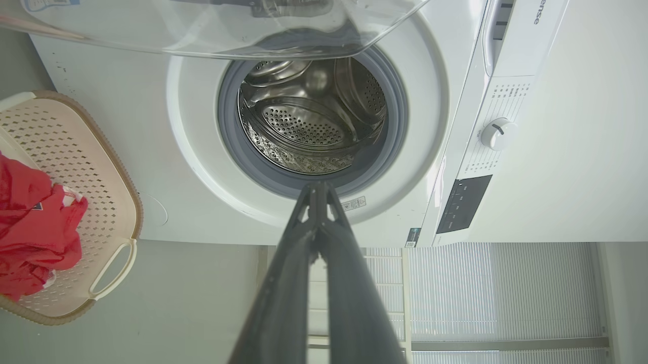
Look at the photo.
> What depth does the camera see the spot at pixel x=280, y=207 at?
I'd estimate 58.0 centimetres.
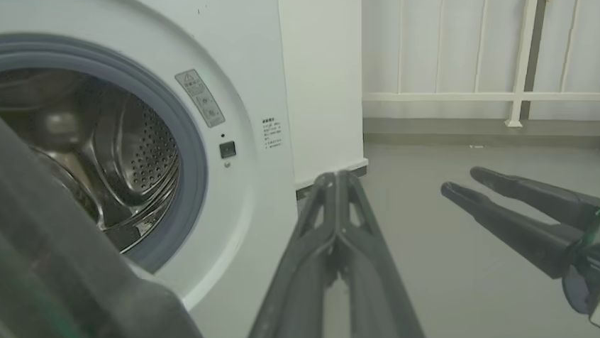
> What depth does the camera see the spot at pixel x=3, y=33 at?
I'd estimate 37.2 centimetres.
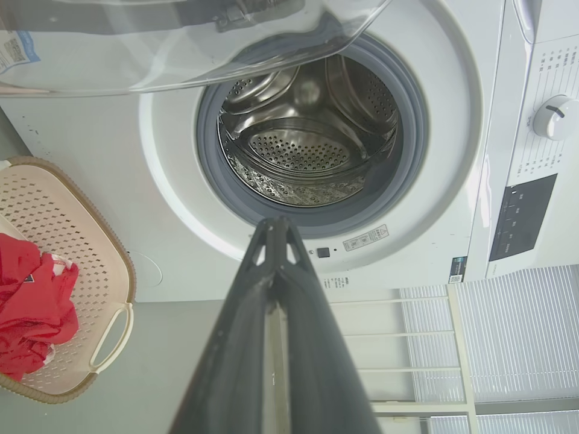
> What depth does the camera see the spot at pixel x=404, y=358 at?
I'd estimate 152.4 centimetres.
